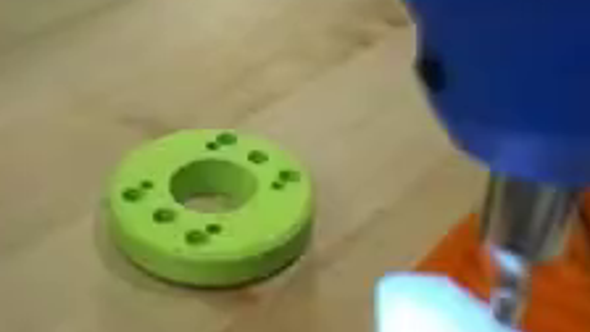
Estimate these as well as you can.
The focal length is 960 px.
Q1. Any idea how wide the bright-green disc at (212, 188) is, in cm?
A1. 8.5 cm

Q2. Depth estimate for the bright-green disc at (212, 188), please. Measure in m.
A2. 0.436 m

